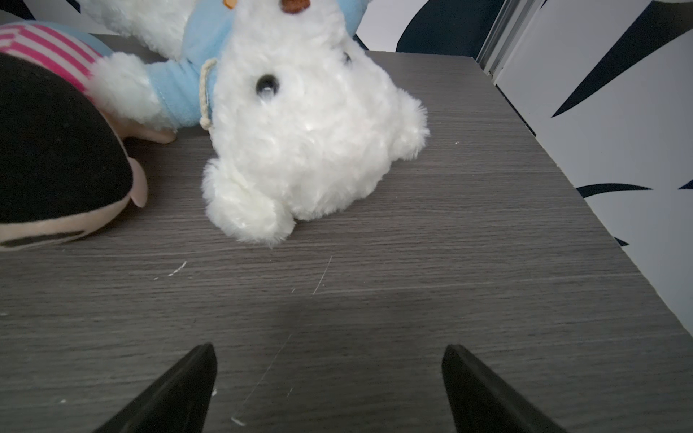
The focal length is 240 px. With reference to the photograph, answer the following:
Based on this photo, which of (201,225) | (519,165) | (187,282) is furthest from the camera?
(519,165)

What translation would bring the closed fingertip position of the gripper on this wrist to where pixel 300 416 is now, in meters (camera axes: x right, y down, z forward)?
(-0.016, 0.039, 0.022)

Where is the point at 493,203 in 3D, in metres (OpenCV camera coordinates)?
(0.138, -0.012, 0.208)

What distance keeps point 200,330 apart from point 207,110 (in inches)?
5.17

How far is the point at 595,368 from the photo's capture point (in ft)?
0.457

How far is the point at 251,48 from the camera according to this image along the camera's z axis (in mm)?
122

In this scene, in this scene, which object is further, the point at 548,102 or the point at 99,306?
the point at 548,102

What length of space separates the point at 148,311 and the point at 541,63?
50.7 centimetres

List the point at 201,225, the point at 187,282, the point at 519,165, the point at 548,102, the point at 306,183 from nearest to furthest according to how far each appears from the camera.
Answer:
the point at 306,183, the point at 187,282, the point at 201,225, the point at 519,165, the point at 548,102

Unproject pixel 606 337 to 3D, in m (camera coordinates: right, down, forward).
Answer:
(0.170, 0.069, 0.150)

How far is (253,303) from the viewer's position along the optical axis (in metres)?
0.144

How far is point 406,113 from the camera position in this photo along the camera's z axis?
15.5cm

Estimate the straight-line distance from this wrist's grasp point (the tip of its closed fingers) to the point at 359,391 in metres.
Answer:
0.045

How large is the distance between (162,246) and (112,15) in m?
0.198

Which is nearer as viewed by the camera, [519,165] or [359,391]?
[359,391]

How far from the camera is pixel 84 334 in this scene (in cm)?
12.9

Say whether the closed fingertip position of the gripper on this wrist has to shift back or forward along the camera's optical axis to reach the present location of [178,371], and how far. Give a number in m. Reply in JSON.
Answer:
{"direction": "back", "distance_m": 0.018}

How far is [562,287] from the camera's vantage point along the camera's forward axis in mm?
168

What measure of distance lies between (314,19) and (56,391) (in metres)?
0.206

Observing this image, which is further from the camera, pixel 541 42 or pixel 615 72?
pixel 541 42

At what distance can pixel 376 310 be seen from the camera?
0.482ft

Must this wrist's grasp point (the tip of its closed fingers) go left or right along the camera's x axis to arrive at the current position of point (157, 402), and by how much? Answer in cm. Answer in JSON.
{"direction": "left", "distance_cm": 4.9}

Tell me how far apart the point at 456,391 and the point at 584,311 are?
13.8cm

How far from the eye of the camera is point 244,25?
0.120 meters

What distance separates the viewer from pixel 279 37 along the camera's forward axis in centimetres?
11.6

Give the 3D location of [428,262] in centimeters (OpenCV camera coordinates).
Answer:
(6.7, 2.9, 16.9)

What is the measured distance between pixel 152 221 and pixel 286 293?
0.107 meters
